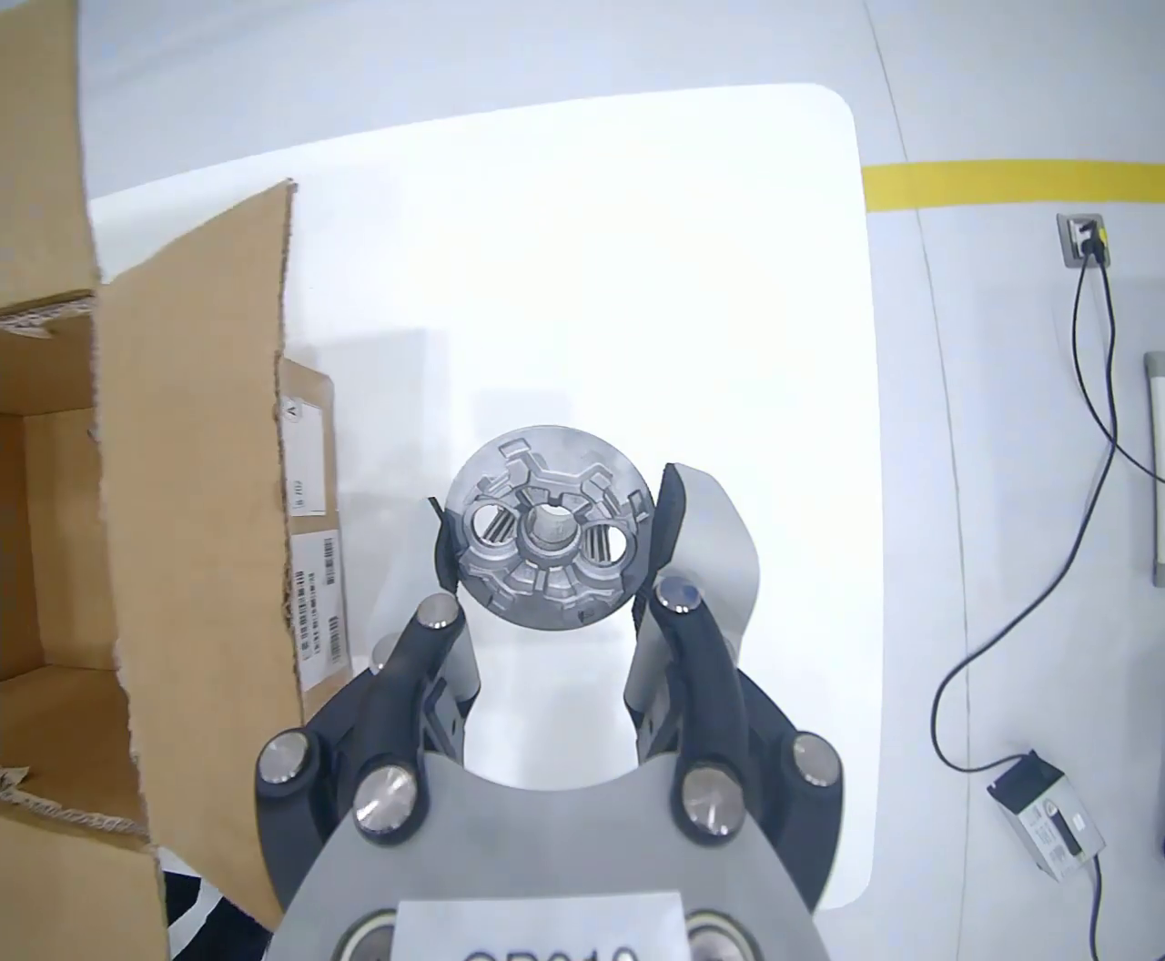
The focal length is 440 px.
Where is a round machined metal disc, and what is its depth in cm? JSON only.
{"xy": [511, 499], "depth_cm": 11.3}
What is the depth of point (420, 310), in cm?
31.4
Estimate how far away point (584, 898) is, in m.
0.048
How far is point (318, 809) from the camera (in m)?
0.064
